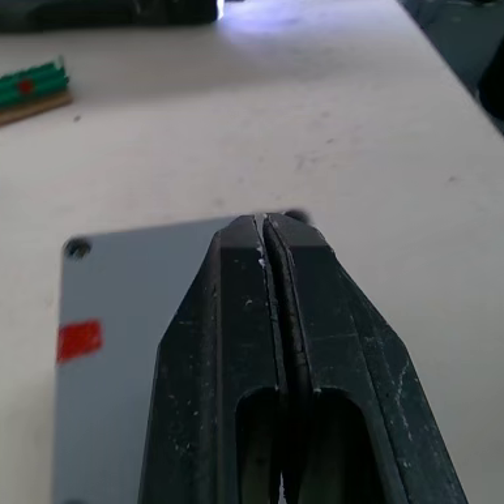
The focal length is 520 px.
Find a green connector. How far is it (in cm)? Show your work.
Location: (22, 86)
Opposite edges: (17, 72), (26, 102)
Size in the image = √((26 - 17)² + (102 - 72)²) = 31 px
Physical size ≈ 1.6 cm
Distance from the camera = focal length · physical size / size in the image = 520 · 1.6 / 31 = 26.8 cm
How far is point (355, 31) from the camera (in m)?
0.330
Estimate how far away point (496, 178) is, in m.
0.239
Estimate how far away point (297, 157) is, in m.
0.250
